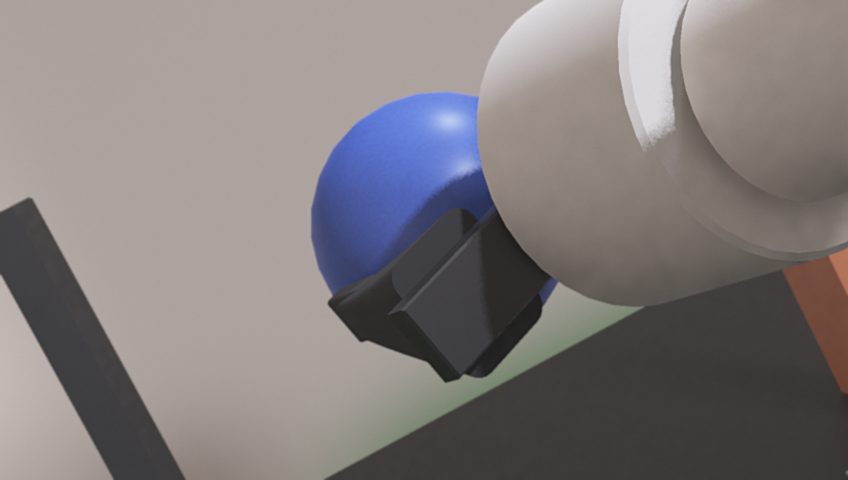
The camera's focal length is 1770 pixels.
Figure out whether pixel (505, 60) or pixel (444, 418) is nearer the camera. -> Pixel (505, 60)
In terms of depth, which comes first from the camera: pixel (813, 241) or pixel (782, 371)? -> Pixel (813, 241)
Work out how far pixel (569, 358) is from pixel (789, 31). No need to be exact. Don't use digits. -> Four hundred sixty-two centimetres
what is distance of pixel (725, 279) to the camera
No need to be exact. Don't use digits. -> Thirty centimetres
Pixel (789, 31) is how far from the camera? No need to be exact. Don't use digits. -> Twenty-five centimetres
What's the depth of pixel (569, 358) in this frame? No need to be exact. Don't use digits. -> Four hundred eighty-four centimetres
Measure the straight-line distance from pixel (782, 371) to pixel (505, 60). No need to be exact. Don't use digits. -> Three hundred fifty-seven centimetres
